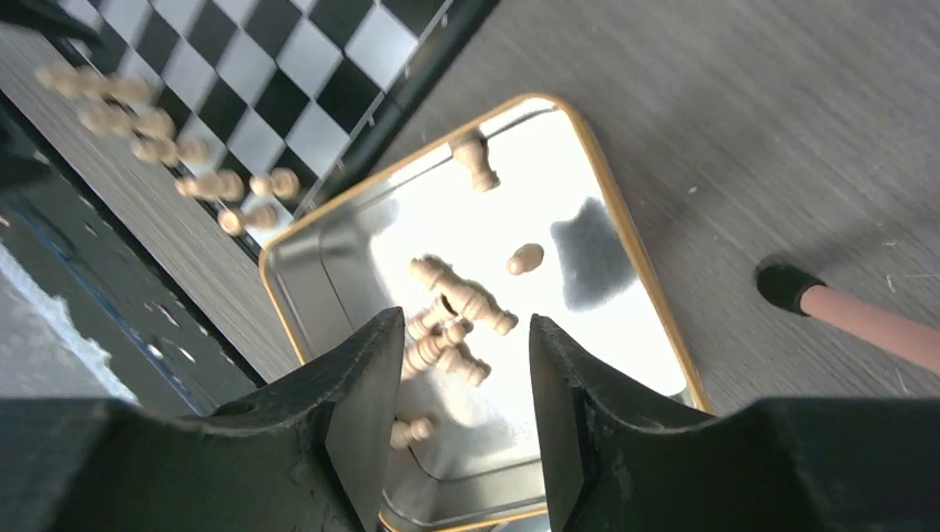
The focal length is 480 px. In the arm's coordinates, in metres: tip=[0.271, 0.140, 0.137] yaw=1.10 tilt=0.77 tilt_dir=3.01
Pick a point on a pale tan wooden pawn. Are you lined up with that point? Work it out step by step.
Pale tan wooden pawn: pixel (527, 257)
Going straight down, the gripper lands at: (534, 264)
Error right in the picture ≈ -0.003 m
Error up in the picture ≈ 0.004 m
Picture right, in the arm's axes = (cos(yaw), sin(yaw)) = (cos(1.10), sin(1.10)) = (0.454, 0.891)
Picture up, in the arm's axes = (-sin(yaw), cos(yaw)) = (-0.891, 0.454)
Move = error right × picture right + error up × picture up = -0.003 × (0.454, 0.891) + 0.004 × (-0.891, 0.454) = (-0.005, -0.001) m
New position = tip + move = (0.271, 0.140) + (-0.005, -0.001) = (0.266, 0.139) m
Length of the move = √((-0.005)² + (-0.001)²) = 0.005 m
Lined up (within 0.02 m)? 0.005 < 0.02, so yes
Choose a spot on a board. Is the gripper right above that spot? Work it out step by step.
Board: pixel (288, 80)
Going straight down, the gripper lands at: (534, 264)
Error right in the picture ≈ -0.143 m
Error up in the picture ≈ 0.102 m
Picture right, in the arm's axes = (cos(yaw), sin(yaw)) = (cos(1.10), sin(1.10)) = (0.454, 0.891)
Picture up, in the arm's axes = (-sin(yaw), cos(yaw)) = (-0.891, 0.454)
Move = error right × picture right + error up × picture up = -0.143 × (0.454, 0.891) + 0.102 × (-0.891, 0.454) = (-0.156, -0.081) m
New position = tip + move = (0.271, 0.140) + (-0.156, -0.081) = (0.115, 0.059) m
Length of the move = √((-0.156)² + (-0.081)²) = 0.176 m
Lined up (within 0.02 m)? 0.176 ≥ 0.02, so no
